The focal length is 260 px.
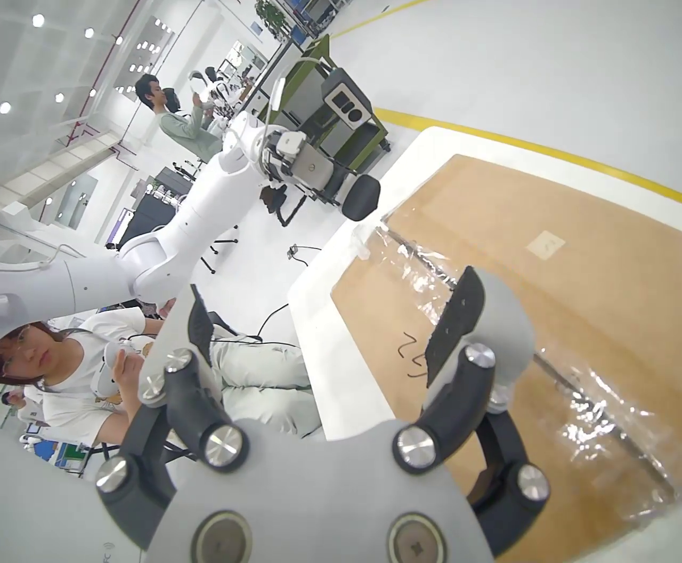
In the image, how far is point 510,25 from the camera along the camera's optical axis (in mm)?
1391

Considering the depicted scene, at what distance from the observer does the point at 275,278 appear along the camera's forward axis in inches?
85.97

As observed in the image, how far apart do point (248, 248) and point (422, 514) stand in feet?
9.870

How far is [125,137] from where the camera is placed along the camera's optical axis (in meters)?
4.955

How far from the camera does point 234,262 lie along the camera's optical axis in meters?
2.968

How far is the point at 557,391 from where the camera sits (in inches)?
5.83

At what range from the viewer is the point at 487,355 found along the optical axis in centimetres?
6.9

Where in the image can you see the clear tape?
(587, 395)

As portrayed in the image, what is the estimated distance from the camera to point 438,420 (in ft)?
0.200

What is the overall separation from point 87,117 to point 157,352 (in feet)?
24.280

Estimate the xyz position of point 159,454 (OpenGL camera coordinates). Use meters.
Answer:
(-0.048, -0.051, -0.068)

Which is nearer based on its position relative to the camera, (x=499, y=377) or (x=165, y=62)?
(x=499, y=377)

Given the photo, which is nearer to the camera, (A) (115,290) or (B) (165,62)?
(A) (115,290)

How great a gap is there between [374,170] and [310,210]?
2.365 feet

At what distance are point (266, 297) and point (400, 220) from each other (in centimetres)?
194.1

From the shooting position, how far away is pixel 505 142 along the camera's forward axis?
3.684ft

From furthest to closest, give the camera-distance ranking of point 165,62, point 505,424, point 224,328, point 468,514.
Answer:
point 165,62 > point 224,328 > point 505,424 > point 468,514

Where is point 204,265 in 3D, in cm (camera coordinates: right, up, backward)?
(-175.5, 10.9, -356.9)
